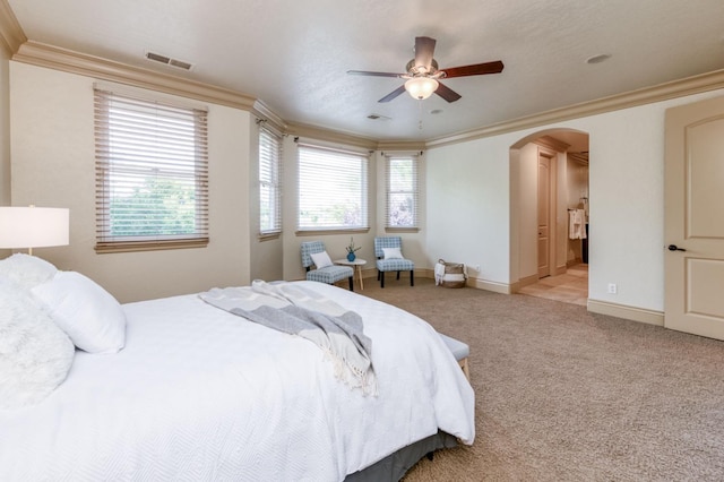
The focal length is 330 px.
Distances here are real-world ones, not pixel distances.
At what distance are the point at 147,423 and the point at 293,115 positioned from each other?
14.5ft

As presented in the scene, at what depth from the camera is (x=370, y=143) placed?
615cm

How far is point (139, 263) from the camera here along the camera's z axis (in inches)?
131

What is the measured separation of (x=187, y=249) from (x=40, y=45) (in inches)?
81.0

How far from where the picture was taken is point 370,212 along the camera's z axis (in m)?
6.28

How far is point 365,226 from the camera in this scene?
6258mm

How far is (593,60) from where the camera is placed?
303 cm

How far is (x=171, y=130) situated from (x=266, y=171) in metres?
1.34

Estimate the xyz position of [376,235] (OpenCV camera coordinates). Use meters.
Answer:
(0.28, -0.10, 6.44)

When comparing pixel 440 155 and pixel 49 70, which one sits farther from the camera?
pixel 440 155

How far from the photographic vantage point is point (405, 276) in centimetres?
646

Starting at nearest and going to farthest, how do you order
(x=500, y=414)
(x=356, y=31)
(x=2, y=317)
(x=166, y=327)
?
(x=2, y=317) → (x=166, y=327) → (x=500, y=414) → (x=356, y=31)

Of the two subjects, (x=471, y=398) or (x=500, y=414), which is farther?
(x=500, y=414)

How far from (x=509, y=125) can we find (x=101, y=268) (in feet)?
17.7

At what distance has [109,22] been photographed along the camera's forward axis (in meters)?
2.46

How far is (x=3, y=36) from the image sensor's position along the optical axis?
97.3 inches

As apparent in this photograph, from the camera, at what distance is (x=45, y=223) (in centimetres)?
224

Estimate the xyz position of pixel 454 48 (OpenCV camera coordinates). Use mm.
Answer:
(779, -1630, 2793)

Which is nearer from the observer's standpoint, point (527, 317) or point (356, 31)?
point (356, 31)

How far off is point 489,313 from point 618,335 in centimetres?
128

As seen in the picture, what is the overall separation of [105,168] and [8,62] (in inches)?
38.9

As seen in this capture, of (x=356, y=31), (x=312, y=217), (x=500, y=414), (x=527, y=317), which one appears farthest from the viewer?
(x=312, y=217)

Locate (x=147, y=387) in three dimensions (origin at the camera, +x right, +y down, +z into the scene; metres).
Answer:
(-0.70, 0.48, 1.08)
